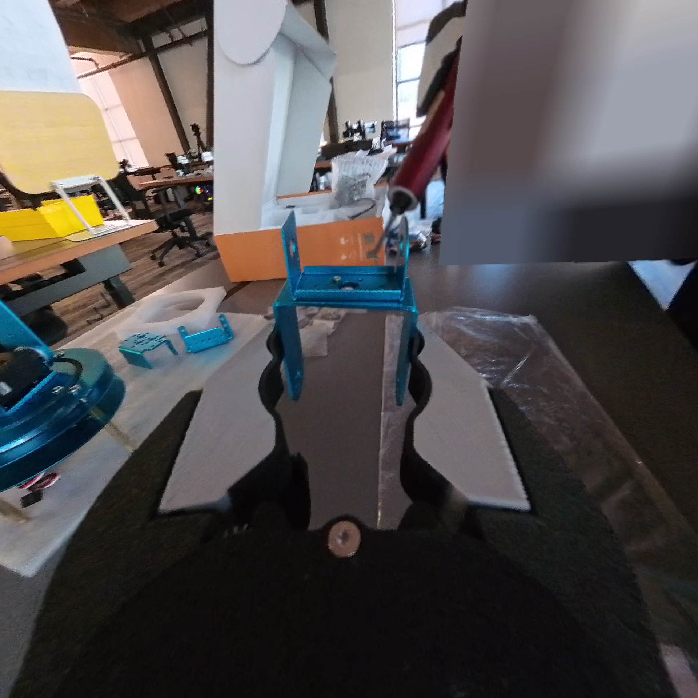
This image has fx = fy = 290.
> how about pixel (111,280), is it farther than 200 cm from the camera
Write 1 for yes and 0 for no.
0
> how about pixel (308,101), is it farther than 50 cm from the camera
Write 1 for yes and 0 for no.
1
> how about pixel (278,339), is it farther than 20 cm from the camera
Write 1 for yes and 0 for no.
0
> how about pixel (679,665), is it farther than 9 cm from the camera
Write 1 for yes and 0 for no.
1
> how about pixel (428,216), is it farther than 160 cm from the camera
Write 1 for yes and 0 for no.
0
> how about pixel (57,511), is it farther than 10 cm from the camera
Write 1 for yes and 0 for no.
1
